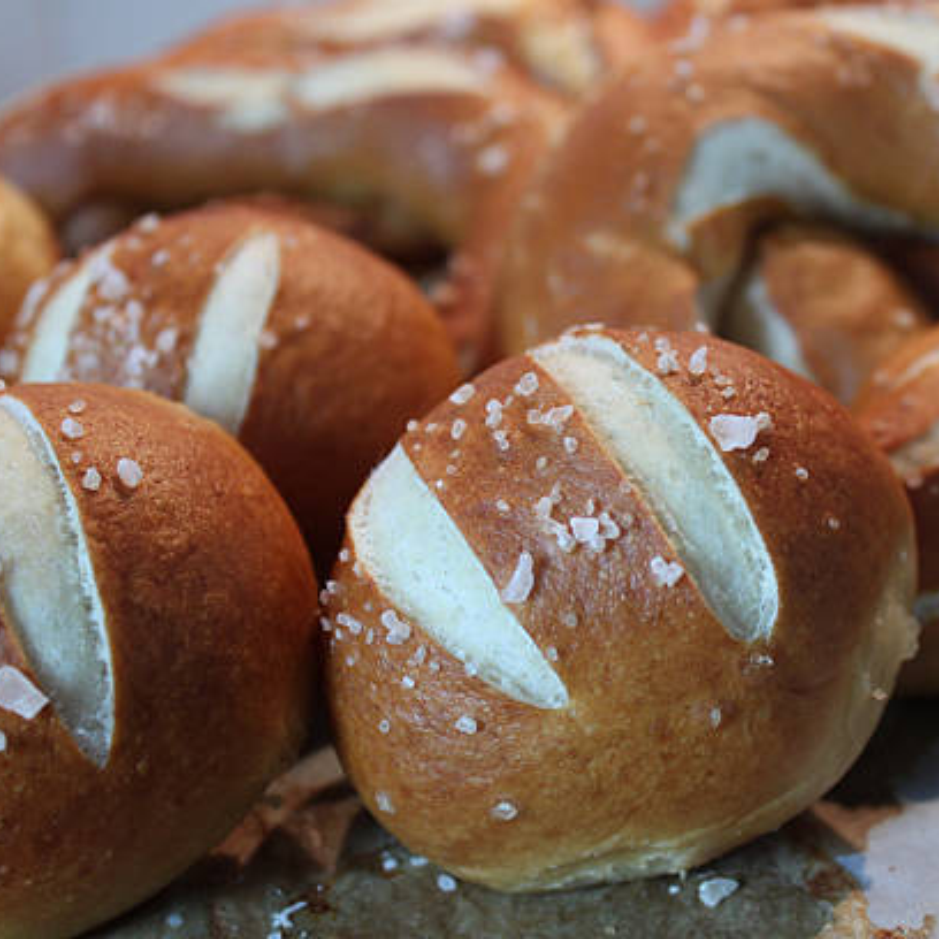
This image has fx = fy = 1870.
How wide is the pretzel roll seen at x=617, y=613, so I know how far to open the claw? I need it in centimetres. 6.5 centimetres
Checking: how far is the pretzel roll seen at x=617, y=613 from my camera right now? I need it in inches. 7.6 inches
